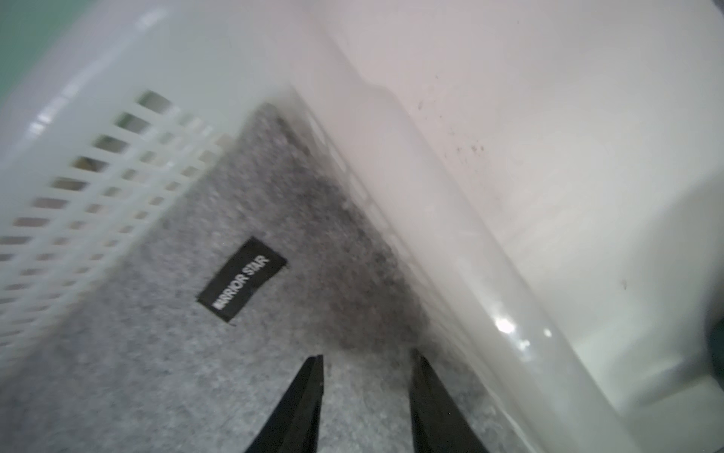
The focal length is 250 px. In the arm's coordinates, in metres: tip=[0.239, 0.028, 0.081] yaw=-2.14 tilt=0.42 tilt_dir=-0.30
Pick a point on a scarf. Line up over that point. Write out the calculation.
Scarf: pixel (157, 353)
Going straight down, the gripper lands at: (369, 338)
Offset right in the picture ~ -0.100 m
Offset up in the picture ~ -0.008 m
Picture right, in the arm's axes = (cos(yaw), sin(yaw)) = (cos(-2.14), sin(-2.14)) = (-0.539, -0.842)
Picture up, in the arm's axes = (-sin(yaw), cos(yaw)) = (0.842, -0.539)
Move = offset right * picture right + offset up * picture up = -0.100 * (-0.539, -0.842) + (-0.008) * (0.842, -0.539) = (0.047, 0.089) m
New position = tip + move = (0.239, 0.028) + (0.047, 0.089) = (0.286, 0.117) m
Length of the move = sqrt(0.047**2 + 0.089**2) = 0.101 m
Lined up before moving (within 0.02 m)? 0.101 >= 0.02, so no
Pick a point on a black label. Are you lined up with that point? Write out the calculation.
Black label: pixel (241, 279)
Going straight down, the gripper lands at: (369, 338)
Offset right in the picture ~ -0.059 m
Offset up in the picture ~ 0.025 m
Picture right, in the arm's axes = (cos(yaw), sin(yaw)) = (cos(-2.14), sin(-2.14)) = (-0.539, -0.842)
Picture up, in the arm's axes = (-sin(yaw), cos(yaw)) = (0.842, -0.539)
Move = offset right * picture right + offset up * picture up = -0.059 * (-0.539, -0.842) + 0.025 * (0.842, -0.539) = (0.053, 0.036) m
New position = tip + move = (0.239, 0.028) + (0.053, 0.036) = (0.292, 0.064) m
Length of the move = sqrt(0.053**2 + 0.036**2) = 0.064 m
Lined up (within 0.02 m)? 0.064 >= 0.02, so no
